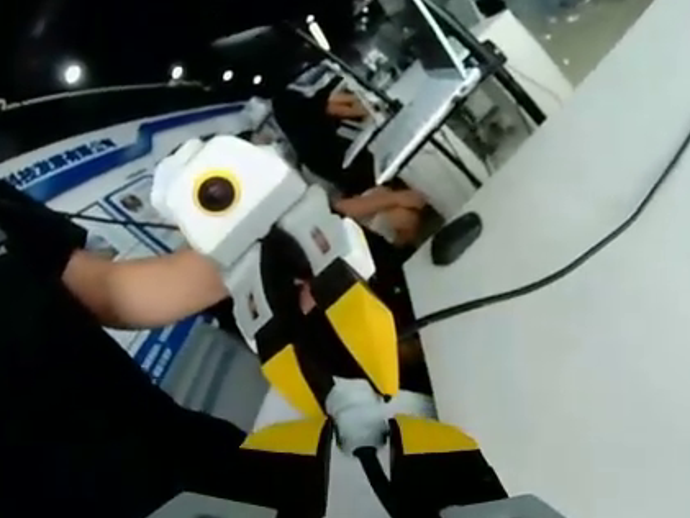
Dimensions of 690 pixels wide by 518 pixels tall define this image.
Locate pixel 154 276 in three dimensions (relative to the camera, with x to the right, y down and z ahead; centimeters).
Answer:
(-22.1, 2.1, 36.1)

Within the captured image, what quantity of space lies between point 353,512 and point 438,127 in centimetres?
54.9

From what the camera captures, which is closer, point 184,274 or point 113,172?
point 184,274

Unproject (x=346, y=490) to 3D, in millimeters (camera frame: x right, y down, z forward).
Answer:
(1, 227, 285)

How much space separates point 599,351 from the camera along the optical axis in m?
0.225

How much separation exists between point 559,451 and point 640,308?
133mm

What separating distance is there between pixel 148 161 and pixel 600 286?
2.812 m

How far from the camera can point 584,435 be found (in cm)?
19.1

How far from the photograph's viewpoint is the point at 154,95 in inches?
116.44

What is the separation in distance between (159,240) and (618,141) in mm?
2101

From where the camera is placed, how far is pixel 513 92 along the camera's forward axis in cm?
61.1

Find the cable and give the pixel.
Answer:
(381, 476)

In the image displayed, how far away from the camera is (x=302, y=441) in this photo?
8.9 cm

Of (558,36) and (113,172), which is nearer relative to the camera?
(113,172)

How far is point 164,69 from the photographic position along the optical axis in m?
3.007

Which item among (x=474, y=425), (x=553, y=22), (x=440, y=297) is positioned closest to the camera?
(x=474, y=425)

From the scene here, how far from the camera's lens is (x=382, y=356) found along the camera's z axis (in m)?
0.138

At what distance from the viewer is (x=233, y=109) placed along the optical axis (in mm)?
4287
